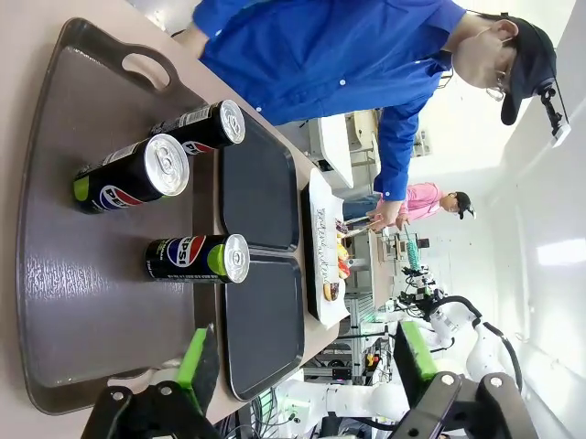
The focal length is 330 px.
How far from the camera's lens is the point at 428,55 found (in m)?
0.61

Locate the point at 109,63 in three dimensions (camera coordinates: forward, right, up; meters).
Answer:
(0.323, -0.219, 0.193)

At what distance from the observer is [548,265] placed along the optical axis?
2831 millimetres

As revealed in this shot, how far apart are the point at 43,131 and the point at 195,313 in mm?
304

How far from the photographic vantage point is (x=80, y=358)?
0.841 ft

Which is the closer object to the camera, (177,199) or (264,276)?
(177,199)

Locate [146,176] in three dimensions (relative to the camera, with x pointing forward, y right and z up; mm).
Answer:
(234, -111, 36)

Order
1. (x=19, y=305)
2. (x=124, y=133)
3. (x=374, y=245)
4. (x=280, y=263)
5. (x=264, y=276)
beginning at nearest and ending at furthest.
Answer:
(x=19, y=305) < (x=124, y=133) < (x=264, y=276) < (x=280, y=263) < (x=374, y=245)

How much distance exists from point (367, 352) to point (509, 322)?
8.316ft

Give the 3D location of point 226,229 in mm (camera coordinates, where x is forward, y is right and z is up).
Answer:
(536, -108, -8)

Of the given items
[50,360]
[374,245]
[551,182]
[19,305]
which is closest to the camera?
[19,305]

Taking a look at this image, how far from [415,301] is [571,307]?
8.939 feet

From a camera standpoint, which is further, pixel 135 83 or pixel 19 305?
pixel 135 83

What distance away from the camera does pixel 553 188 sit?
8.996ft

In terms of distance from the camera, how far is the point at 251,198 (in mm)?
633

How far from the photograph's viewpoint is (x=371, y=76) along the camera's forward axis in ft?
2.19

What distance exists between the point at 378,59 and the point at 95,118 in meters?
0.55

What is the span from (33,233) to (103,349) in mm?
136

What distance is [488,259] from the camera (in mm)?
3786

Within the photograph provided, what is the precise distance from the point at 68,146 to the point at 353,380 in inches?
85.92

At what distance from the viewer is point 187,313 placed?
421 millimetres

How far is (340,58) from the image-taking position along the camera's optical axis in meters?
0.62

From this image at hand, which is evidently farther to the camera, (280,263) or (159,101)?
(280,263)
